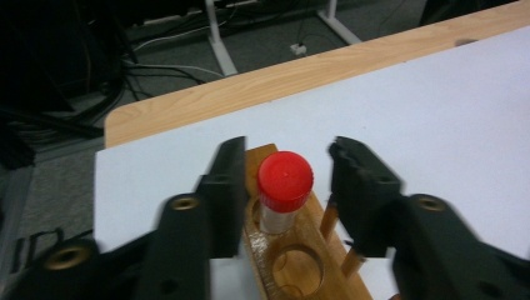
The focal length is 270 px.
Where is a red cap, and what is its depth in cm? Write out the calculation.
Location: (284, 171)
Endpoints: (285, 151), (285, 211)
Span in the image = 211 − 151 = 60 px
Actual span ≈ 2.0 cm
Depth = focal length × actual span / span in the image = 270 × 2.0 / 60 = 9.0 cm
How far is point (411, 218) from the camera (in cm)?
6.5
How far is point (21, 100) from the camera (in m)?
1.01
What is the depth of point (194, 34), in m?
1.73
